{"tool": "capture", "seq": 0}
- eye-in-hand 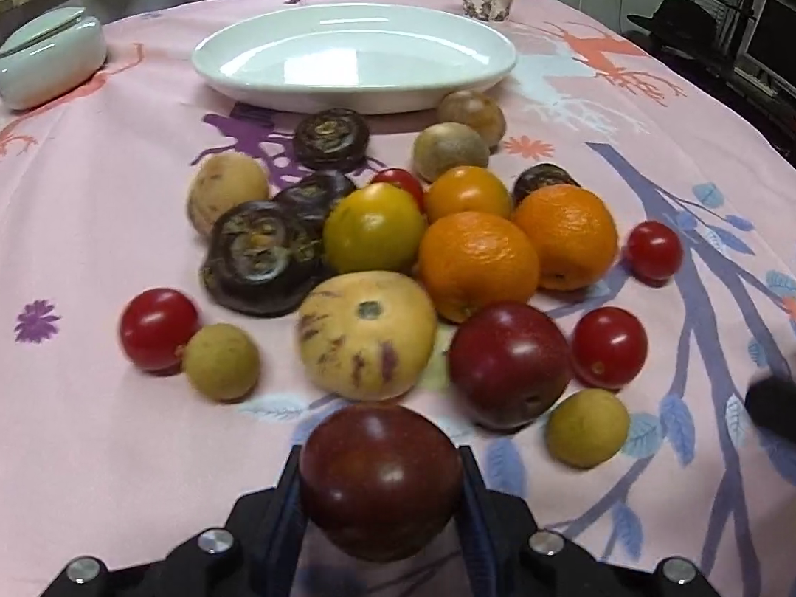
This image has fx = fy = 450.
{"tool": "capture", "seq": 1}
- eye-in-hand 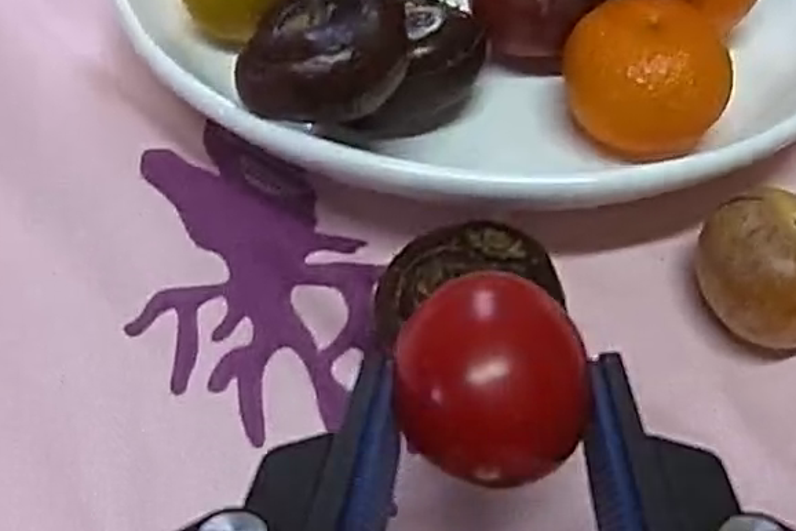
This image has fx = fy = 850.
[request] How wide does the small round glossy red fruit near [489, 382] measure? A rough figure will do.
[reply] 3 cm
